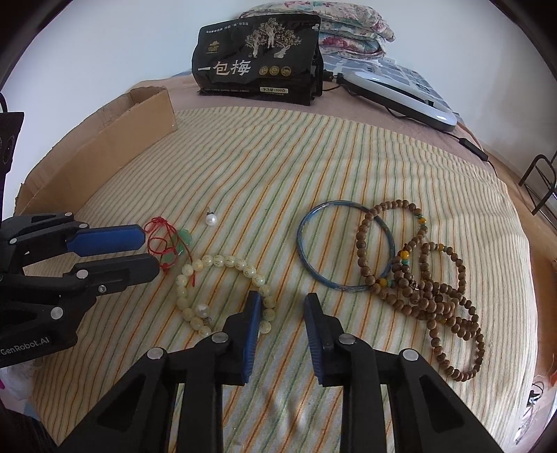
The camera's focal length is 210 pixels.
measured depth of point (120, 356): 9.7 cm.
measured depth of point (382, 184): 16.9 cm.
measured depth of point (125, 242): 12.0 cm.
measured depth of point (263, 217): 15.2 cm.
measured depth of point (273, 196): 16.3 cm.
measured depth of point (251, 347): 8.0 cm.
